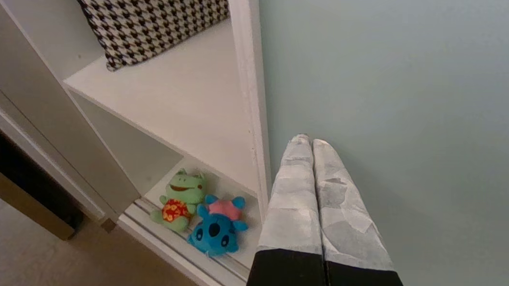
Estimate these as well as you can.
Moving the black-and-white houndstooth cushion near 141,20 away from the photo's centre by pulling: which side is the puller on, right or left?
A) right
B) left
B

Where should a robot be, right or left of the black-and-white houndstooth cushion near 141,20, to pull it away from the side edge of the picture it's nearest?
A) left
B) right
B

